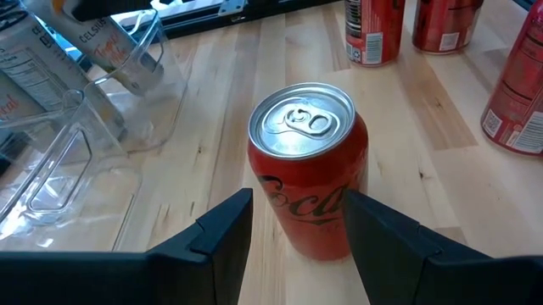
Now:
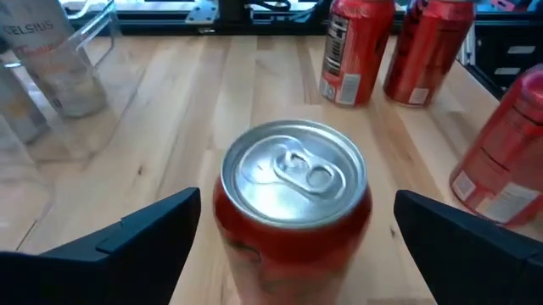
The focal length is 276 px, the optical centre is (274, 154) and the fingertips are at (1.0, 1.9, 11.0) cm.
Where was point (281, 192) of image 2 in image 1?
[292, 136]
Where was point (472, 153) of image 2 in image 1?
[497, 89]
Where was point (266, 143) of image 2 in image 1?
[280, 105]
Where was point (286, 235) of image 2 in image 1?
[297, 165]
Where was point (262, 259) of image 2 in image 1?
[283, 185]
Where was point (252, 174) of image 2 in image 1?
[270, 127]
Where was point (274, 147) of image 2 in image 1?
[285, 107]
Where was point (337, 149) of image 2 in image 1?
[333, 99]
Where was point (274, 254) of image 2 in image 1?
[291, 180]
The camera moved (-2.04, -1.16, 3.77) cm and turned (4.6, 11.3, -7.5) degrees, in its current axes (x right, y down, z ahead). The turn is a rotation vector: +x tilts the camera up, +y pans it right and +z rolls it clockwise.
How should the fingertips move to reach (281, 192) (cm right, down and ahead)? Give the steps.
Match in image 1: (292, 136)
Lens distortion: small
Corrected for the turn = (292, 136) rotated by (-4.6, -11.3, 7.5) degrees = (238, 157)
Shift in x = 238 − 281 = -43 px
Pixels from centre = 238 − 274 = -36 px
Depth = (focal length × move right − pixels from centre × move ahead) ÷ shift = (276 × (-2.04) − (-36) × 3.77) ÷ (-43) = (-563.04 − (-135.72)) ÷ (-43) = -427.32 ÷ (-43) = 9.9 cm
Right of the camera = (x − centre x) × depth ÷ focal length = (281 − 274) × 9.9 ÷ 276 = 0.3 cm
Down from the camera = (y − centre y) × depth ÷ focal length = (192 − 154) × 9.9 ÷ 276 = 1.4 cm
Offset = (right, down, depth) − fingertips = (0.3, 1.4, 9.9) − (1.0, 1.9, 11.0) = (-0.7, -0.5, -1.1) cm
Is that point where the fingertips would close? yes
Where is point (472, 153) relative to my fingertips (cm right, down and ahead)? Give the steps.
Match in image 1: (497, 89)
Lens distortion: small
Corrected for the turn = (497, 89) rotated by (-4.6, -11.3, 7.5) degrees = (421, 141)
Shift in x = 421 − 472 = -51 px
Pixels from centre = 421 − 274 = 147 px
Depth = (focal length × move right − pixels from centre × move ahead) ÷ shift = (276 × (-2.04) − 147 × 3.77) ÷ (-51) = (-563.04 − 554.19) ÷ (-51) = -1117.23 ÷ (-51) = 21.9 cm
Right of the camera ≈ 15.9 cm
Down from the camera ≈ -0.1 cm
Offset = (right, down, depth) − fingertips = (15.9, -0.1, 21.9) − (1.0, 1.9, 11.0) = (14.9, -2.0, 10.9) cm
Is that point where the fingertips would close? no
